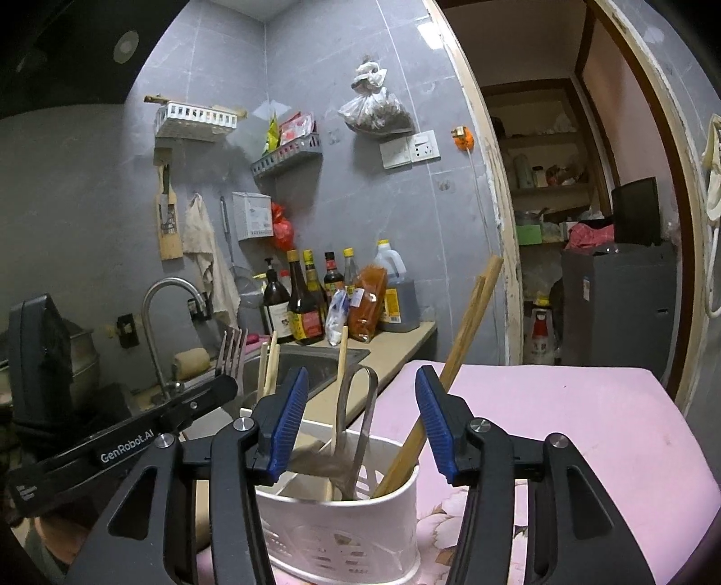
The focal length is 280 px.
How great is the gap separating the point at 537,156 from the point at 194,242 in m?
2.119

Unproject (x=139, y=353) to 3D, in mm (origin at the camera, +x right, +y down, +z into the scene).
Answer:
(-569, 139, 546)

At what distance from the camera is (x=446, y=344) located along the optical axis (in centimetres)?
78.8

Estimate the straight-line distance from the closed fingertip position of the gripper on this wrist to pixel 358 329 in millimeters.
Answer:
607

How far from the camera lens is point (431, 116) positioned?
25.56 inches

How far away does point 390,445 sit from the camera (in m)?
0.143

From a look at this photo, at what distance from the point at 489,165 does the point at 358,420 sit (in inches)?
27.04

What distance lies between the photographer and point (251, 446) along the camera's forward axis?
0.072 meters

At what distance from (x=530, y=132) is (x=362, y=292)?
1.859m

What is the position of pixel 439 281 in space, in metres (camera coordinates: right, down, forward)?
(0.231, -0.054, 0.759)

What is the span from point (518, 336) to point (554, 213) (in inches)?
54.02

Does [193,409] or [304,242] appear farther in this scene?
[304,242]

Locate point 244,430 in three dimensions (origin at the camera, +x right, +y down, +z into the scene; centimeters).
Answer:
(-3.5, 4.0, 7.4)

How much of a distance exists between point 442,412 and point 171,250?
0.795 m

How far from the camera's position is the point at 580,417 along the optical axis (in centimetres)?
23.9

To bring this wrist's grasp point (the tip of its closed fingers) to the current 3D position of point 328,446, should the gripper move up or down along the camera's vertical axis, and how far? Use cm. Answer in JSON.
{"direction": "down", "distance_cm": 5.9}

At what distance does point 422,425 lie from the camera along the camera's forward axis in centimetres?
12.0

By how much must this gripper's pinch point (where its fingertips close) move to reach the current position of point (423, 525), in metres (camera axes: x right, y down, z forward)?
(0.057, 0.163, 0.050)

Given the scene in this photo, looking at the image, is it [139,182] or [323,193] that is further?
[323,193]

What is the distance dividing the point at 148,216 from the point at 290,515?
791mm

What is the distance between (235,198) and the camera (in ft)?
2.654

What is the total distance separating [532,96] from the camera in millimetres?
1312

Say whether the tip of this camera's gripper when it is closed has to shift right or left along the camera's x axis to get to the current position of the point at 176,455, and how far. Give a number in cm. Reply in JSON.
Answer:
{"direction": "left", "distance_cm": 5.4}

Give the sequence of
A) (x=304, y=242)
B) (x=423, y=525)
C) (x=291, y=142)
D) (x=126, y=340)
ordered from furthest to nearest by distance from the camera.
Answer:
(x=304, y=242) > (x=291, y=142) > (x=126, y=340) > (x=423, y=525)

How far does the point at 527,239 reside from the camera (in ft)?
5.069

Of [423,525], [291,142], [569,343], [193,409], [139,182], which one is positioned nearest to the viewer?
[193,409]

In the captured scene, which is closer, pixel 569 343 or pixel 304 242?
pixel 304 242
